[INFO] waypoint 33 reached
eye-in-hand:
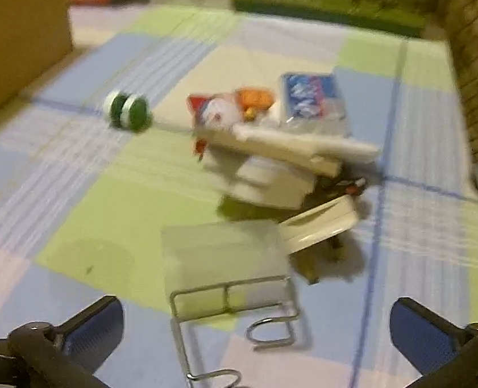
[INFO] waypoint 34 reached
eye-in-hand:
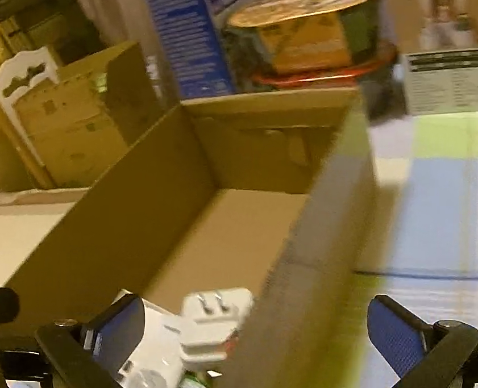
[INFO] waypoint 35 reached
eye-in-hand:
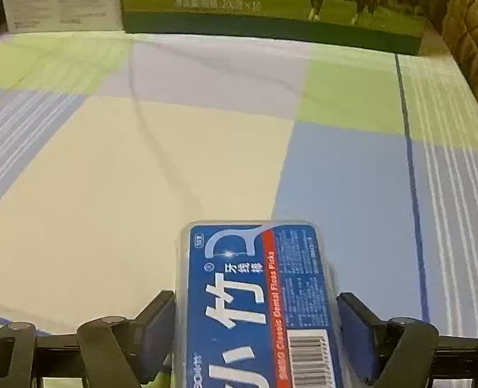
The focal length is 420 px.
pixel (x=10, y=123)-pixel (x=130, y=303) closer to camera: Pixel (x=130, y=303).
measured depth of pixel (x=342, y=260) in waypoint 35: 0.19 m.
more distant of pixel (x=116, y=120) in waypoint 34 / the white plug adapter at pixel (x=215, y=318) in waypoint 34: Pixel (x=116, y=120) in waypoint 34.
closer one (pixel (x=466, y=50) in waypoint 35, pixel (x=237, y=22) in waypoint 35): Pixel (x=237, y=22) in waypoint 35.
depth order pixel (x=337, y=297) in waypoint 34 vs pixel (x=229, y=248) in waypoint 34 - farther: Pixel (x=229, y=248) in waypoint 34.
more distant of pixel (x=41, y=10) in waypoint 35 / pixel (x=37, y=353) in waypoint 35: Pixel (x=41, y=10) in waypoint 35.
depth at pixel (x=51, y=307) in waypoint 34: 0.33 m.
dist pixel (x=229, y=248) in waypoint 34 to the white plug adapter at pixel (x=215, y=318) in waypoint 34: 0.16 m.
